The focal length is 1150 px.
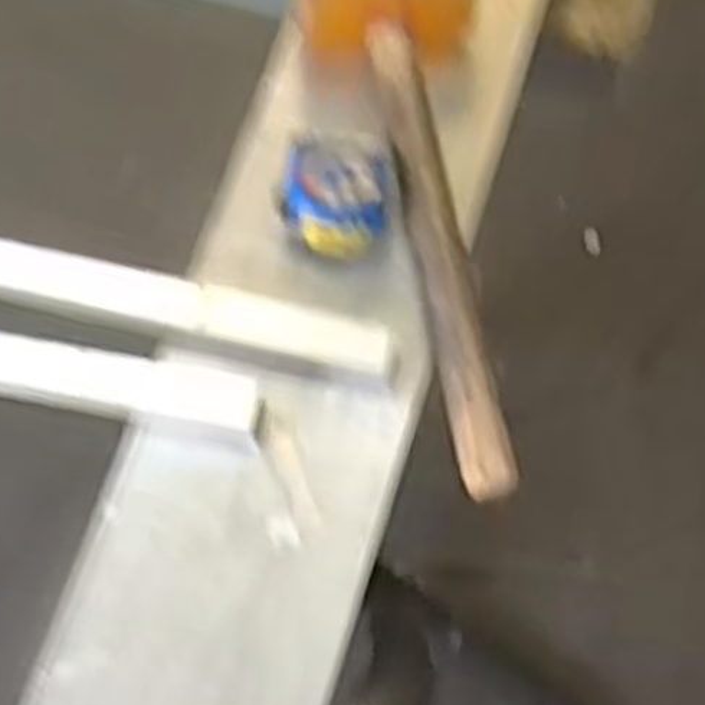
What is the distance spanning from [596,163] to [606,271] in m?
0.14

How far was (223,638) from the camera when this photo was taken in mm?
609

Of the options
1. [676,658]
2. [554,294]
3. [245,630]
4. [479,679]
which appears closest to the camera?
[245,630]

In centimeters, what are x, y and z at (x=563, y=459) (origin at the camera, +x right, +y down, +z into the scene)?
(24.6, 12.5, 133.3)

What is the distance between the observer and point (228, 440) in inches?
25.27

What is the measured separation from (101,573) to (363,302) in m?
0.21

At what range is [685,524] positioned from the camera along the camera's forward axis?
1301mm

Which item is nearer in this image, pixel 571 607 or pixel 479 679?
pixel 479 679

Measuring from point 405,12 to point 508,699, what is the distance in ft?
2.32

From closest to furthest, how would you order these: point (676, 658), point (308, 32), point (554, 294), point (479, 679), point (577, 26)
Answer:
1. point (308, 32)
2. point (577, 26)
3. point (479, 679)
4. point (676, 658)
5. point (554, 294)

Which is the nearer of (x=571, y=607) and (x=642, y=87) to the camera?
(x=571, y=607)

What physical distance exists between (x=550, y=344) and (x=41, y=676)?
0.92m

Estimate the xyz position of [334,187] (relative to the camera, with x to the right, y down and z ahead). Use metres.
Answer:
(-0.010, -0.094, 0.662)

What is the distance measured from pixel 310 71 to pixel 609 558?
0.77 meters

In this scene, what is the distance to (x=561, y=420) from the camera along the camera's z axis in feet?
4.43

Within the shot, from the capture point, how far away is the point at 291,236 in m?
0.68

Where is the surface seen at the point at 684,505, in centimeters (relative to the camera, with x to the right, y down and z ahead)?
(38.0, 17.6, 130.3)

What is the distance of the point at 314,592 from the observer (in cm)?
61.0

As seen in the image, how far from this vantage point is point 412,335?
67.0 centimetres

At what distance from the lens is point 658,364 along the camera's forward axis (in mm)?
1332

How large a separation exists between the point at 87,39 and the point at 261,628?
3.220 ft

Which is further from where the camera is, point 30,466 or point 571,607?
point 30,466

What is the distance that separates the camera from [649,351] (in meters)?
1.34
